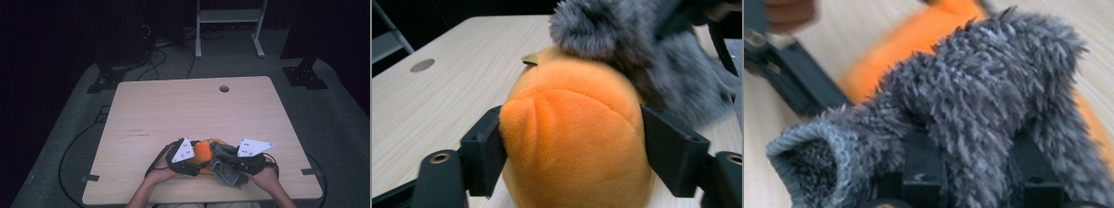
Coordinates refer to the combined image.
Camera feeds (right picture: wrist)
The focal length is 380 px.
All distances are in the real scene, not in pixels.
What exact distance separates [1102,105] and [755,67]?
259 mm

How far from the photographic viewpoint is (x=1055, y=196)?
0.070 metres

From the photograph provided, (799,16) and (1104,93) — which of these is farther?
(1104,93)

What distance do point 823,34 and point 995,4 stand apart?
0.180 meters

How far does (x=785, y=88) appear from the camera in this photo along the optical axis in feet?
0.442

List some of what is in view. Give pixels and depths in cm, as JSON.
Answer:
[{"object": "grey fuzzy cloth", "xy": [978, 90], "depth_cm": 8.2}, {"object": "orange plush toy", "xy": [925, 29], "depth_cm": 13.8}]

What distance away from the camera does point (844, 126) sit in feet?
0.289

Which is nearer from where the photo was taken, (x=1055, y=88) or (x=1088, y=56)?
(x=1055, y=88)

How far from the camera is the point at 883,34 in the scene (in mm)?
338

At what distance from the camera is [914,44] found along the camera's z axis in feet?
0.426

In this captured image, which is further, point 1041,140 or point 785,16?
point 785,16

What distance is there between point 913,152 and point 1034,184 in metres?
0.025

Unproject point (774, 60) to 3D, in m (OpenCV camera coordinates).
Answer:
(-0.054, -0.015, 0.134)

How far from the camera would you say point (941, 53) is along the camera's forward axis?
0.298ft

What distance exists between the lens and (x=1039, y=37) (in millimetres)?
87

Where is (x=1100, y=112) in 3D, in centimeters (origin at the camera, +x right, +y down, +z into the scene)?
(13.3, 0.7, 29.4)

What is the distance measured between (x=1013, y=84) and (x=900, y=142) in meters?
0.028

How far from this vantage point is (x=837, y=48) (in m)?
0.317
